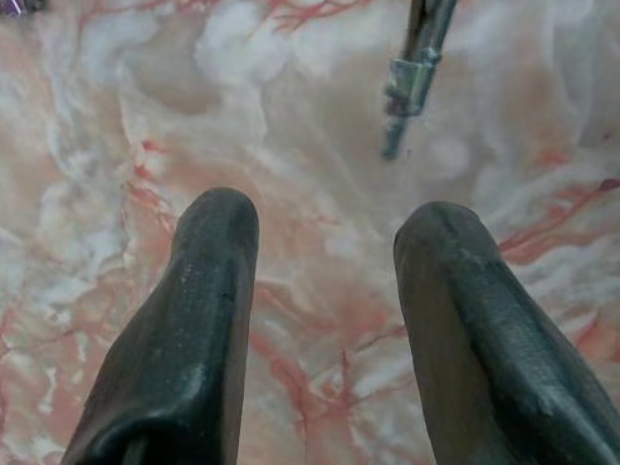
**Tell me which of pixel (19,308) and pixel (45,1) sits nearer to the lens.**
pixel (45,1)

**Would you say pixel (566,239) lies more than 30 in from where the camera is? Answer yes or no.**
No.

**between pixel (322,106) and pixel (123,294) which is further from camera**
pixel (123,294)

